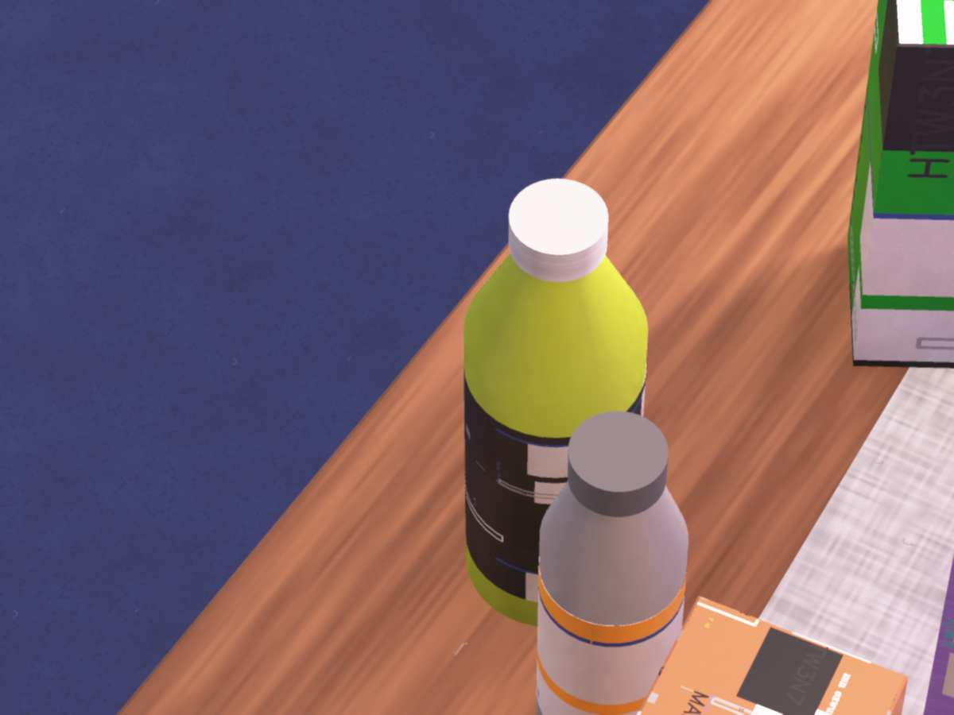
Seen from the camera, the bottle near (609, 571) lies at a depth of 103.2 centimeters.
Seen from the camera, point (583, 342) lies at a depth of 104.6 centimeters.
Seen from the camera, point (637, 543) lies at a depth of 102.8 centimeters.
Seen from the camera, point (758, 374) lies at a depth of 122.1 centimeters.
